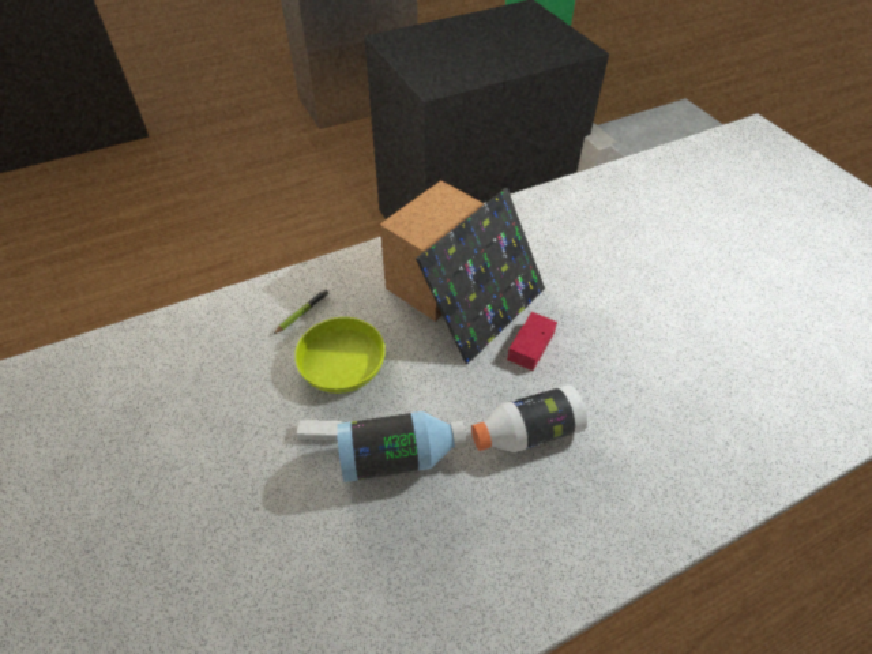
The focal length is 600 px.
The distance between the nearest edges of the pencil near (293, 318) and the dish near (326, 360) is 41 mm.
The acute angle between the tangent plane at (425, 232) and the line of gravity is 90 degrees.
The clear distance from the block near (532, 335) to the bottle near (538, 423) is 52 mm.
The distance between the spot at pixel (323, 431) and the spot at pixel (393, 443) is 106 mm.
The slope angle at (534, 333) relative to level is 1 degree.
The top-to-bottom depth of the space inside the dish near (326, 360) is 18 mm.
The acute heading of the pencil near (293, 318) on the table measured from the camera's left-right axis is 52 degrees.
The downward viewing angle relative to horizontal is 51 degrees.
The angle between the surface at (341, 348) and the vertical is 90 degrees.
